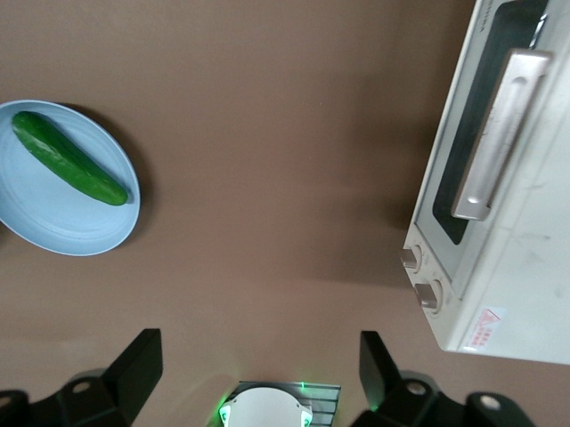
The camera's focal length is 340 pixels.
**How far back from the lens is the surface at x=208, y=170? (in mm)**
480 mm

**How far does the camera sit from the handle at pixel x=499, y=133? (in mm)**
261 mm

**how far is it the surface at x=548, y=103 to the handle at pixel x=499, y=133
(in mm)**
35 mm

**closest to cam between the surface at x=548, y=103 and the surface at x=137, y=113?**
the surface at x=548, y=103

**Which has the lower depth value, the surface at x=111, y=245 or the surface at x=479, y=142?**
the surface at x=479, y=142

